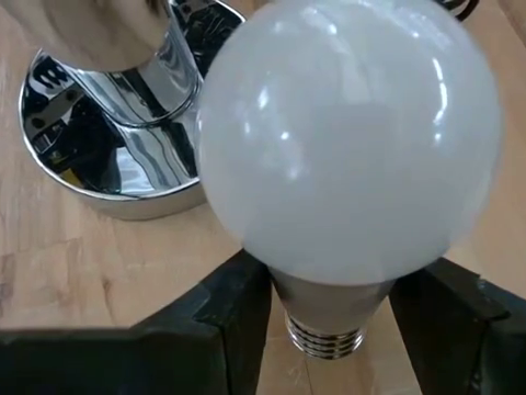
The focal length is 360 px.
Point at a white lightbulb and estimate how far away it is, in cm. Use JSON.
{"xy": [346, 143], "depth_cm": 5.5}
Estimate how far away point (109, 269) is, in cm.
13.4
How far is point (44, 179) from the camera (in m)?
0.147
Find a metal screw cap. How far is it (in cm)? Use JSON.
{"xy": [323, 340], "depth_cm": 10.3}
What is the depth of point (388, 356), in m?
0.123
